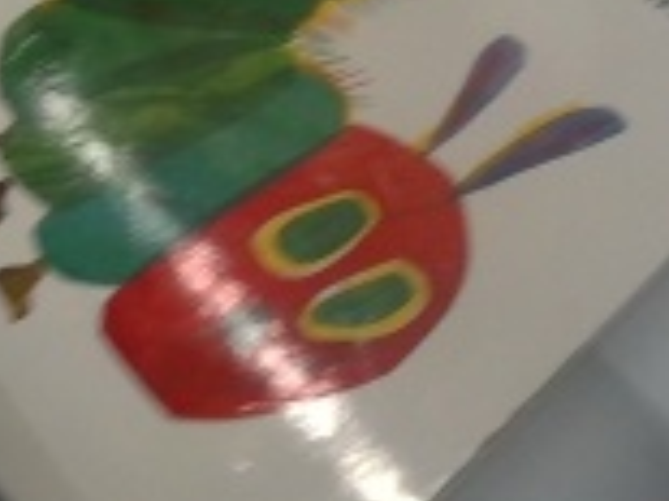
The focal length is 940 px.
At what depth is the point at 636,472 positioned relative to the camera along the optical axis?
11.0 centimetres

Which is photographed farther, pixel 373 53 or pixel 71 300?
pixel 373 53

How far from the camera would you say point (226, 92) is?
0.123 meters

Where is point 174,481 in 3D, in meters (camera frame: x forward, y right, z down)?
(0.099, -0.017, 0.025)

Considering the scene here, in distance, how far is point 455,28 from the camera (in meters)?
0.131

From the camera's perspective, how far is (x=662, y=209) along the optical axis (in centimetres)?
12.1

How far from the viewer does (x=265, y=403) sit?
10.4 cm

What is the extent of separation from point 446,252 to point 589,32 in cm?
4.0

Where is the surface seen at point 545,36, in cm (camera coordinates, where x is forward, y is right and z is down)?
(13.2, 2.8, -2.9)

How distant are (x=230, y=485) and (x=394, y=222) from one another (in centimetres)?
3.8

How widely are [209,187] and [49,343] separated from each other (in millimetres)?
27

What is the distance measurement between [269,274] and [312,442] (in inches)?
0.81

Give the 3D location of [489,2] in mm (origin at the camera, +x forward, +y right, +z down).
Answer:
(134, 21, -34)

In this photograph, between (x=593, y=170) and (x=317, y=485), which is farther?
(x=593, y=170)

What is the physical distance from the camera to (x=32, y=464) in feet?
0.324

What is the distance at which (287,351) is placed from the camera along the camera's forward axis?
4.22 inches

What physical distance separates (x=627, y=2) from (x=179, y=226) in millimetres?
70

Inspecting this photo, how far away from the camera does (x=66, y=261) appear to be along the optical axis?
0.360 ft

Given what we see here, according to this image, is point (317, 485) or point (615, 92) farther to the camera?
point (615, 92)

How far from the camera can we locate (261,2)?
13.0 cm
